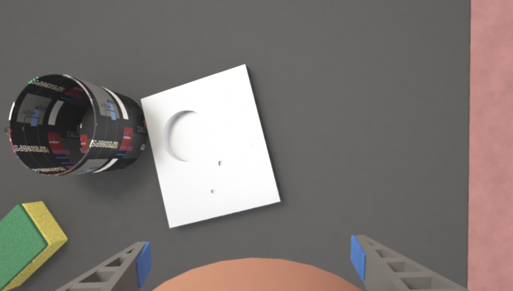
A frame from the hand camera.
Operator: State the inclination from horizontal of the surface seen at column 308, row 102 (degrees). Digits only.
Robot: 0
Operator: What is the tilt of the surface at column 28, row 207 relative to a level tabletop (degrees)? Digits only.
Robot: 87
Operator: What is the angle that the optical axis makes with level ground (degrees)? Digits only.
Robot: 76
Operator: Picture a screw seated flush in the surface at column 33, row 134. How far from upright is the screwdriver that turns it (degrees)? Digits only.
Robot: 89
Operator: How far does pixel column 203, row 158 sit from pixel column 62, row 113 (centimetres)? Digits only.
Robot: 16.8
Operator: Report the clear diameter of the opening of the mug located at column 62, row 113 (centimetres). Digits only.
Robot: 9.2
